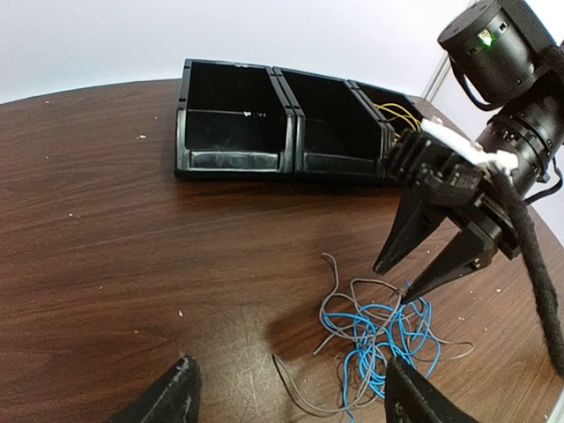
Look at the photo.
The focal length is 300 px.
What distance separates the surface at (248, 55) from the camera? Give it in cm. Answer in JSON.
=> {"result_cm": 50.5}
Give the depth of the surface at (40, 335) relative to the camera. Give it in cm. Answer in JSON.
=> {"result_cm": 16.2}
In this image, which is closer: the surface at (299, 384) or the surface at (227, 45)? Answer in JSON.
=> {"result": "surface at (299, 384)"}
From the camera, how far is the surface at (315, 100)? Give it in cm. Answer in JSON.
=> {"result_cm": 43.1}
I'd like the distance from the camera to the surface at (81, 214). Give it in cm. Answer in JSON.
=> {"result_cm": 24.1}
I want to know how far the surface at (152, 152) is from the camera. Give it in cm. Answer in JSON.
=> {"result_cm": 32.2}
